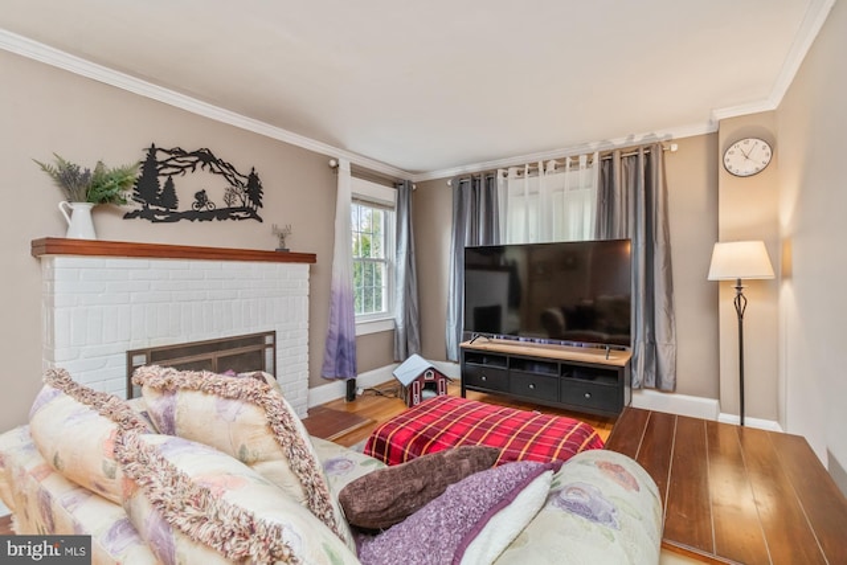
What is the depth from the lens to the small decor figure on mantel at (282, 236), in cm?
330.1
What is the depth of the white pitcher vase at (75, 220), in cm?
215.6
